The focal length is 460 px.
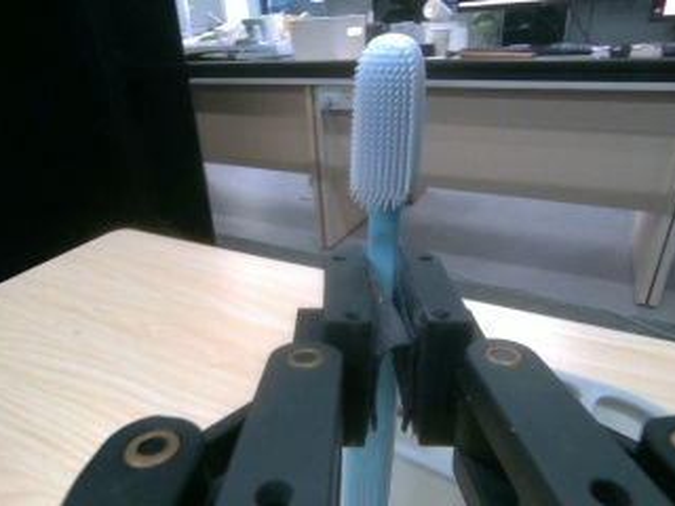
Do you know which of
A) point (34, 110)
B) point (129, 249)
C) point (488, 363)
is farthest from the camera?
point (34, 110)

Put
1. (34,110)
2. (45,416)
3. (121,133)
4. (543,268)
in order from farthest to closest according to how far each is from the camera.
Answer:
(543,268) > (121,133) > (34,110) > (45,416)

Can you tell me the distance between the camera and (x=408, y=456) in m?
0.175

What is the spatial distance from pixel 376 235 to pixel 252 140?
1.888 meters

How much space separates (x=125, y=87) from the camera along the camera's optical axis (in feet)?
4.474

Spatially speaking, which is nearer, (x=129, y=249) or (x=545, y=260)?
(x=129, y=249)

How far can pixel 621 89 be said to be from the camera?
112.5 cm

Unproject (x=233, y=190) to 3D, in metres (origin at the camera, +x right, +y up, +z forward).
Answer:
(-0.611, 0.364, 2.676)

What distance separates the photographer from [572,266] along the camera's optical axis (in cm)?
171.7

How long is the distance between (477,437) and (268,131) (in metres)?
1.852

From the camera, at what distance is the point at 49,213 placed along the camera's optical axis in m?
1.310

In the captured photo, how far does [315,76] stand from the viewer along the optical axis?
3.729ft

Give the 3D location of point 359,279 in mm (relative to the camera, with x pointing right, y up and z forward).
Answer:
(4, -5, 92)

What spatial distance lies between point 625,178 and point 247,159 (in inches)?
54.26

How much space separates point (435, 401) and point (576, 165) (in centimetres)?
149.0

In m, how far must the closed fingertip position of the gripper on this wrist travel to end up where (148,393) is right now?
0.327

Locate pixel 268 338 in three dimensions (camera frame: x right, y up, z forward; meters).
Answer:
(-0.064, -0.080, 0.428)

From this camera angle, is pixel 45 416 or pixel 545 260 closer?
pixel 45 416

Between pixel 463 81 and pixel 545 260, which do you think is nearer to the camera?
pixel 463 81

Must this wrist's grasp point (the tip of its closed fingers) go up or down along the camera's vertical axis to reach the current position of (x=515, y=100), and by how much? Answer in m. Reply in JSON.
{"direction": "up", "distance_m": 0.464}

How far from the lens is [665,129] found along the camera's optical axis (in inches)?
47.72

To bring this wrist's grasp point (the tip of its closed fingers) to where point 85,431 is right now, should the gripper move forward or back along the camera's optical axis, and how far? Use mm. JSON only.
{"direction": "forward", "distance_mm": 230}

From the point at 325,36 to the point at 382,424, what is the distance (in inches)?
65.57

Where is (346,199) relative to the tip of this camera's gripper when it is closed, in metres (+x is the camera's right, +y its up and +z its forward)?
(0.032, 0.238, 1.846)

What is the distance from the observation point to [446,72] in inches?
39.00

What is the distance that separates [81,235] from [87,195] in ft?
0.416

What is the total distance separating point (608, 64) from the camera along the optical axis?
84.8 centimetres
